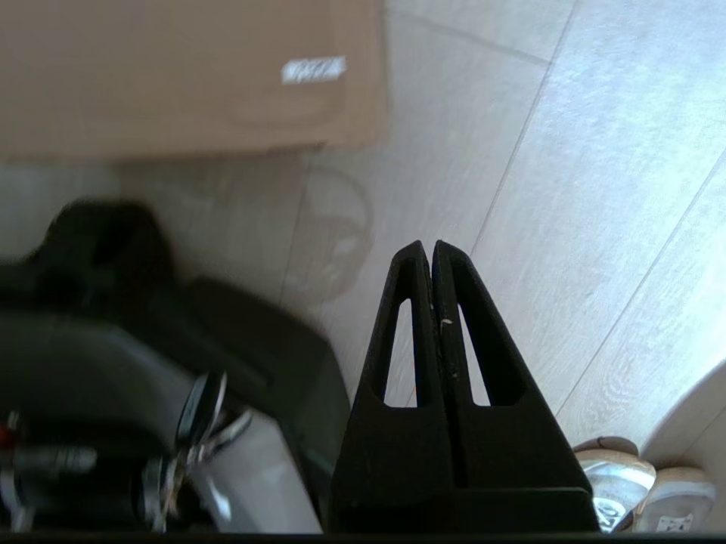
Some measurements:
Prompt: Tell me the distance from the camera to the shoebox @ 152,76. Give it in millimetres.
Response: About 365 mm.

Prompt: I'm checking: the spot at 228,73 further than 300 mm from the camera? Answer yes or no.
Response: Yes.

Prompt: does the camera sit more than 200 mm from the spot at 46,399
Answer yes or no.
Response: Yes.

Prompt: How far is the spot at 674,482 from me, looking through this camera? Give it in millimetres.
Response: About 651 mm.

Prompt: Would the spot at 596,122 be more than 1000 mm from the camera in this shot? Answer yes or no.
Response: No.

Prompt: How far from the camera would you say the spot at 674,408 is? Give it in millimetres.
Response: About 613 mm.

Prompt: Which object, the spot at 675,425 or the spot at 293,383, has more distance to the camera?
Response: The spot at 675,425.

